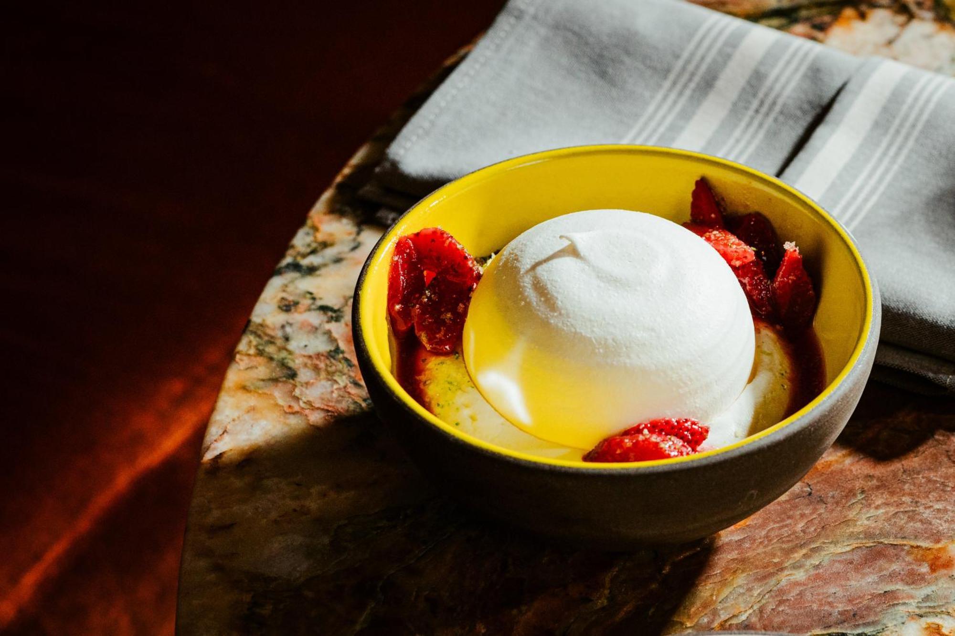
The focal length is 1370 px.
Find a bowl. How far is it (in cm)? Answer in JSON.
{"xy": [623, 485], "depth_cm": 35.3}
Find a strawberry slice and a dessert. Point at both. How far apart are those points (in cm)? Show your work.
Strawberry slice: at (651, 441), depth ≈ 36.9 cm
Dessert: at (609, 331), depth ≈ 38.4 cm
Gap across the image ≈ 3.1 cm
Depth gap = 38.4 − 36.9 = 1.5 cm
Total distance = √(gap across the image² + depth gap²) = √(3.1² + 1.5²) = 3.4 cm
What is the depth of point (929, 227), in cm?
49.4
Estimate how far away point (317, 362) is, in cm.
48.6
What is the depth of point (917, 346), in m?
0.462
